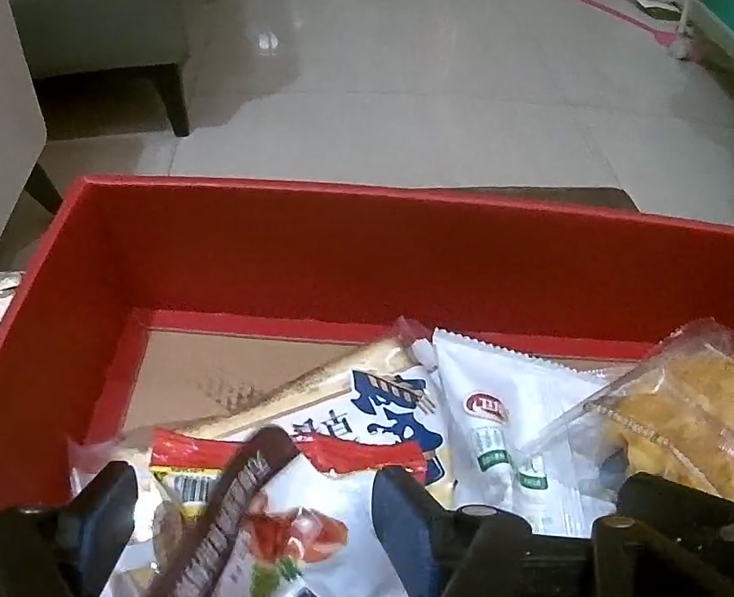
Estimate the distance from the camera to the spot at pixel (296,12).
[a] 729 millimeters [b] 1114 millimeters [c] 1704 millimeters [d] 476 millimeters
[b] 1114 millimeters
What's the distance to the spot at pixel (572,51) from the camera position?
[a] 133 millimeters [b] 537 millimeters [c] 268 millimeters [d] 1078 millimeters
[d] 1078 millimeters
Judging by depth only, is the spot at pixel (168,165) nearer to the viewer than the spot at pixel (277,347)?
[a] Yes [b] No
[b] No
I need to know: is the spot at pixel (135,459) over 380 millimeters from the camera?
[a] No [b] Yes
[a] No
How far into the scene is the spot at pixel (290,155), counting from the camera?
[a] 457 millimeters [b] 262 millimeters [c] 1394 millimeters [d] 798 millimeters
[d] 798 millimeters
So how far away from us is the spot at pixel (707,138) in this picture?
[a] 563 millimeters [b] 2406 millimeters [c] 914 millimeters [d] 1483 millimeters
[c] 914 millimeters
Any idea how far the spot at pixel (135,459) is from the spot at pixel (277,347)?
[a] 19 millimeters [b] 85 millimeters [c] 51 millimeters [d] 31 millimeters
[b] 85 millimeters
